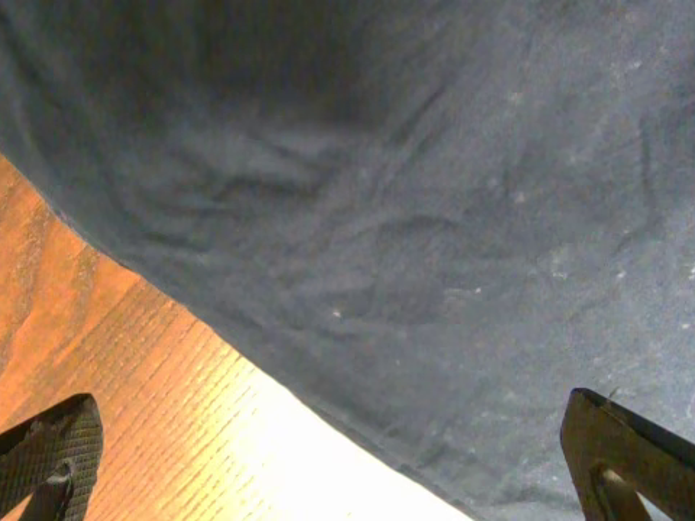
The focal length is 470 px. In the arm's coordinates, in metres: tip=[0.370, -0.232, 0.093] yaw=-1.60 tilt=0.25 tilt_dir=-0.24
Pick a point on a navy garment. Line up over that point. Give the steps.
Navy garment: at (449, 193)
Spot straight below the gripper: (315, 301)
Gap right in the image ≈ 0.051 m
Gap up in the image ≈ 0.044 m
Image right, in the arm's axes = (cos(yaw), sin(yaw)) = (cos(-1.60), sin(-1.60)) = (-0.029, -1.000)
Image up, in the arm's axes = (-sin(yaw), cos(yaw)) = (1.000, -0.029)
Move = gap right * image right + gap up * image up = 0.051 * (-0.029, -1.000) + 0.044 * (1.000, -0.029) = (0.043, -0.052) m
Target = tip + move = (0.370, -0.232) + (0.043, -0.052) = (0.413, -0.284) m
Distance to move = sqrt(0.043^2 + (-0.052)^2) = 0.067 m
Lined up before the move (within 0.02 m)? 0.067 >= 0.02, so no
